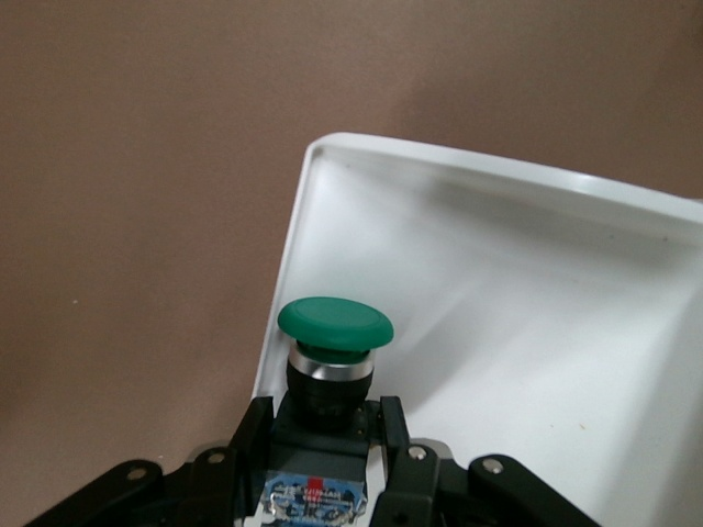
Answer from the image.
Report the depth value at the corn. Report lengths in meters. I can't find the corn in this picture.
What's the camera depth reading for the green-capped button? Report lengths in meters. 0.129 m
